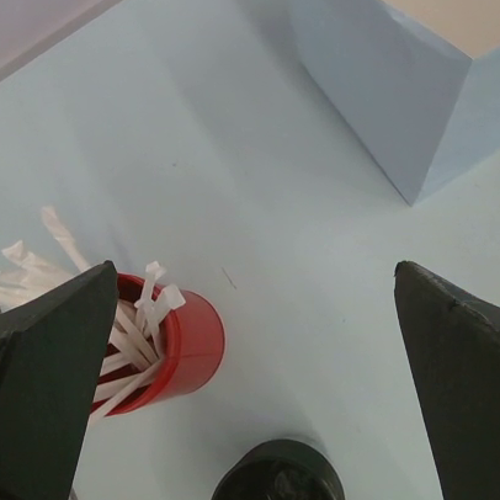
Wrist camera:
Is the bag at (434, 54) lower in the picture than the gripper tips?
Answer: No
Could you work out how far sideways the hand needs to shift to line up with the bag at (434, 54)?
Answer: Right by 9.2 centimetres
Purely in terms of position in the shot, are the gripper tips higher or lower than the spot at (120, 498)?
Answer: Higher
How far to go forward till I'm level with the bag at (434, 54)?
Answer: 13.9 centimetres
